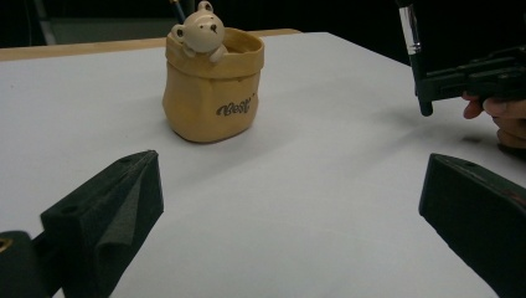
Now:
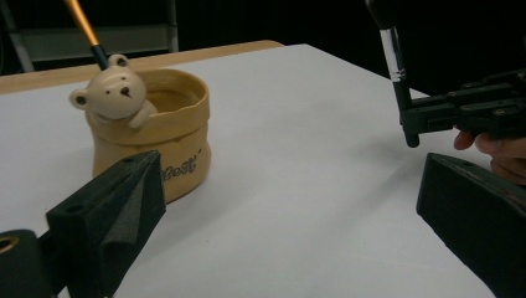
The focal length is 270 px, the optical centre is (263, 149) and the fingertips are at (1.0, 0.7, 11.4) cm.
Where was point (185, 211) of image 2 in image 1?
[234, 148]
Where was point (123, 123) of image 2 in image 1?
[204, 57]
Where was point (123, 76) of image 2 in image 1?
[211, 16]
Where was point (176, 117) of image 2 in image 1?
[242, 59]
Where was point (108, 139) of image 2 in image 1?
[189, 73]
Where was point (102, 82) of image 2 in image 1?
[195, 20]
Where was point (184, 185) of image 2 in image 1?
[238, 124]
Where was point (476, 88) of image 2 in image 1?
[483, 62]
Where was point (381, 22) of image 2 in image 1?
[400, 1]
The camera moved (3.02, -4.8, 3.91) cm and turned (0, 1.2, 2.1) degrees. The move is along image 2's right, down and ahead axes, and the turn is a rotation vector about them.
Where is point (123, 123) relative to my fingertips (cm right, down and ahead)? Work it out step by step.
Same point in image 1: (204, 57)
Lens distortion: small
Corrected for the turn = (204, 57) rotated by (0, -1.2, -2.1) degrees = (195, 59)
Disparity in x = 195 − 123 = 72 px
Pixels from centre = 195 − 263 = -68 px
Depth = (focal length × move right − pixels from centre × move ahead) / disparity = (270 × 3.02 − (-68) × 3.91) / 72 = (815.4 − (-265.88)) / 72 = 1081.28 / 72 = 15.0 cm
Right of the camera = (x − centre x) × depth / focal length = (123 − 263) × 15.0 / 270 = -7.8 cm
Down from the camera = (y − centre y) × depth / focal length = (123 − 149) × 15.0 / 270 = -1.4 cm
Offset = (right, down, depth) − fingertips = (-7.8, -1.4, 15.0) − (1.0, 0.7, 11.4) = (-8.8, -2.1, 3.6) cm
Would the fingertips close on that exact spot? no
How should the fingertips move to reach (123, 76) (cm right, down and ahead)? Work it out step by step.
Same point in image 1: (211, 16)
Lens distortion: small
Corrected for the turn = (211, 16) rotated by (0, -1.2, -2.1) degrees = (200, 18)
Disparity in x = 200 − 123 = 77 px
Pixels from centre = 200 − 263 = -63 px
Depth = (focal length × move right − pixels from centre × move ahead) / disparity = (270 × 3.02 − (-63) × 3.91) / 77 = (815.4 − (-246.33)) / 77 = 1061.73 / 77 = 13.8 cm
Right of the camera = (x − centre x) × depth / focal length = (123 − 263) × 13.8 / 270 = -7.2 cm
Down from the camera = (y − centre y) × depth / focal length = (76 − 149) × 13.8 / 270 = -3.7 cm
Offset = (right, down, depth) − fingertips = (-7.2, -3.7, 13.8) − (1.0, 0.7, 11.4) = (-8.2, -4.4, 2.4) cm
Would the fingertips close on that exact spot? no
